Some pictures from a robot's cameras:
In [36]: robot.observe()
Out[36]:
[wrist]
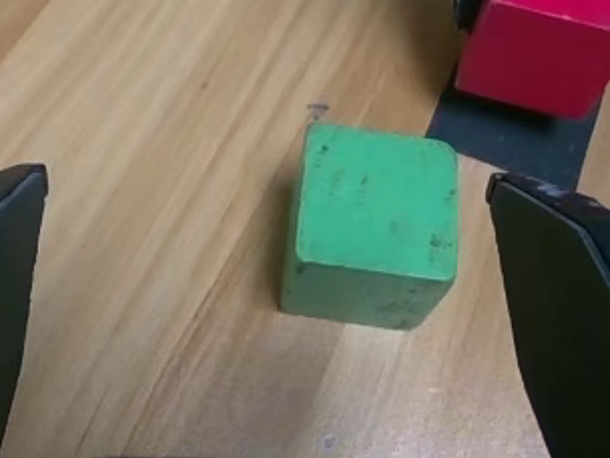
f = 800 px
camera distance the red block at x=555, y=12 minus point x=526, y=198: 0.104 m
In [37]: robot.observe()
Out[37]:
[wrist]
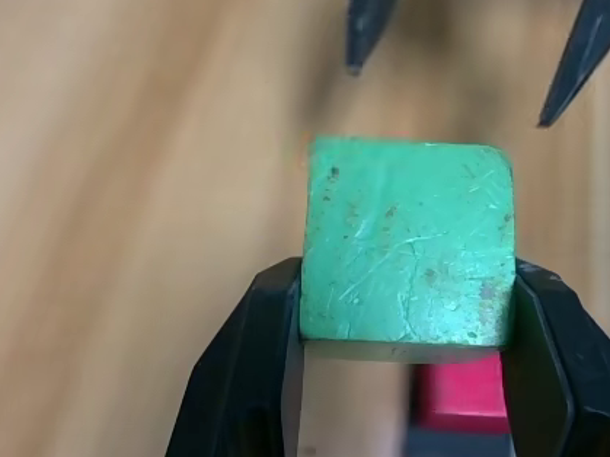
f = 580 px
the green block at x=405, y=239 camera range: 0.106 m
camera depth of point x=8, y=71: 0.332 m
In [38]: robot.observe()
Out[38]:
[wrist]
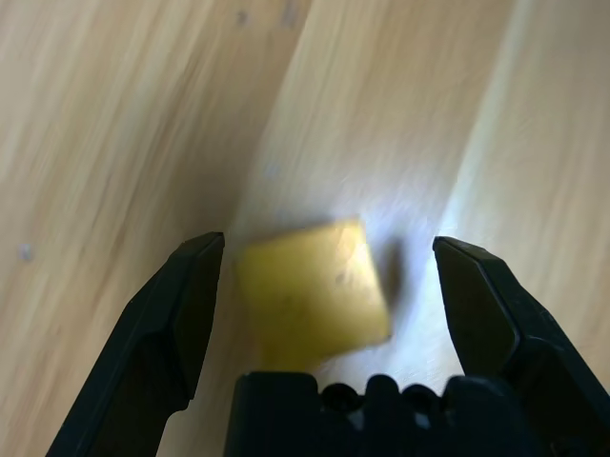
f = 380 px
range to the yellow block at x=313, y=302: 0.111 m
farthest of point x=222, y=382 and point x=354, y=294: point x=222, y=382
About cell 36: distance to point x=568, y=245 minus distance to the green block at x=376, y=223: -0.096 m
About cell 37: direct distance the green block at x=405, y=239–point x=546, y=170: 0.208 m
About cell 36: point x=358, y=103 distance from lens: 0.262 m
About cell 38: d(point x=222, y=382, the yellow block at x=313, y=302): 0.061 m
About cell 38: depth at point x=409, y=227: 0.149 m
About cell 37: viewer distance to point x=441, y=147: 0.112 m
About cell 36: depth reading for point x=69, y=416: 0.207 m
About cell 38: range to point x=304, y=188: 0.149 m
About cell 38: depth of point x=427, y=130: 0.152 m
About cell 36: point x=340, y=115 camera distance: 0.259 m
